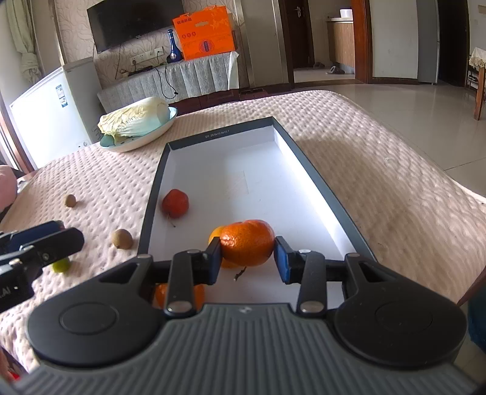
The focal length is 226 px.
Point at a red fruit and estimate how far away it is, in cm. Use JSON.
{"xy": [175, 202], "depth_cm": 24.0}
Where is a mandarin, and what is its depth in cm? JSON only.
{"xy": [247, 242], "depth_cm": 12.7}
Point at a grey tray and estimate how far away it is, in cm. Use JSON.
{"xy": [324, 192], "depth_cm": 19.7}
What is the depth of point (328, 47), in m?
2.85
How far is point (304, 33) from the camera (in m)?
2.73
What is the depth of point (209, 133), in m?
0.34
